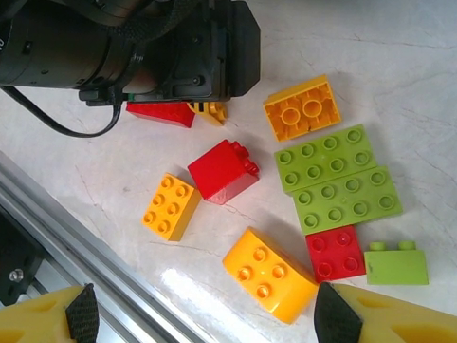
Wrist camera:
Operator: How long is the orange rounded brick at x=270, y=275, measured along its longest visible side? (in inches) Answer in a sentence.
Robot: At full length, the orange rounded brick at x=270, y=275 measures close to 2.3 in.
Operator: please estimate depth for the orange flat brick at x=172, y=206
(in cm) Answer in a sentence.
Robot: The orange flat brick at x=172, y=206 has a depth from the camera of 30.1 cm.
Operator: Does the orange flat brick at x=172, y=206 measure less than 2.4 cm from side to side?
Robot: No.
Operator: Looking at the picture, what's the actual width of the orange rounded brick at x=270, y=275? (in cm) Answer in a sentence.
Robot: Measured across, the orange rounded brick at x=270, y=275 comes to 3.1 cm.
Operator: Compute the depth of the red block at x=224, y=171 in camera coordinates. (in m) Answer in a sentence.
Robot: The z-distance from the camera to the red block at x=224, y=171 is 0.275 m.
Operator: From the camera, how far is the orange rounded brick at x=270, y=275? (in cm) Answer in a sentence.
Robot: The range from the camera to the orange rounded brick at x=270, y=275 is 23.4 cm.
